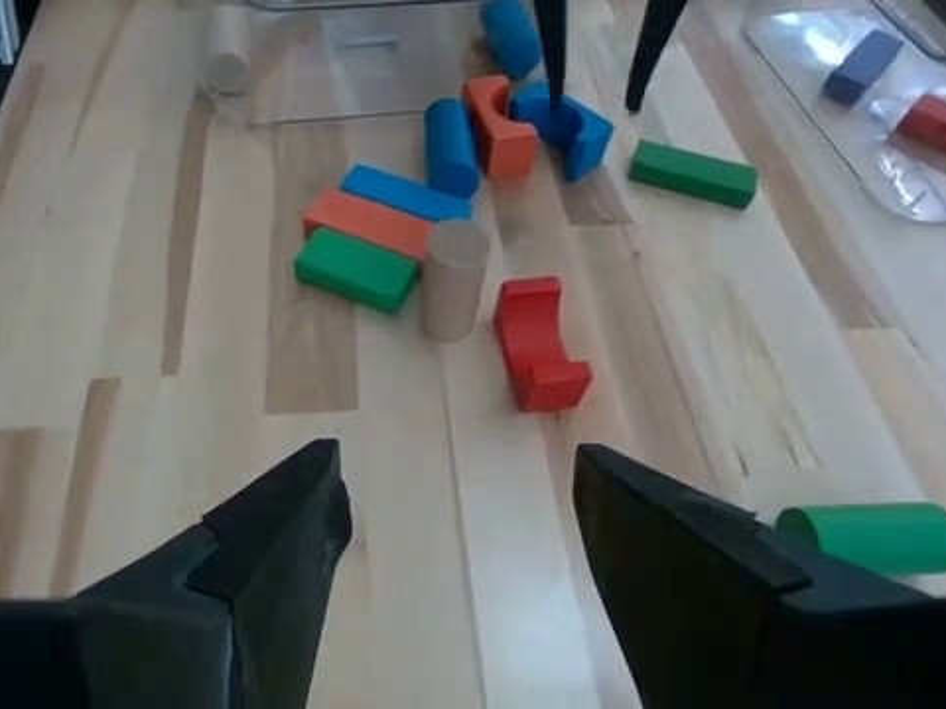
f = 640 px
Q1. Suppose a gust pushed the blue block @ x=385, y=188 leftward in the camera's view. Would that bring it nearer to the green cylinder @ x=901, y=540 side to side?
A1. no

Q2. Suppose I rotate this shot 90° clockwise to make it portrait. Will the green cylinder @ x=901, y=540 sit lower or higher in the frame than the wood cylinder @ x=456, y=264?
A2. lower

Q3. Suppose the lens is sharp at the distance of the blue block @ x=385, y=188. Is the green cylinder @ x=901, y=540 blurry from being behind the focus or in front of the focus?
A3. in front of the focus

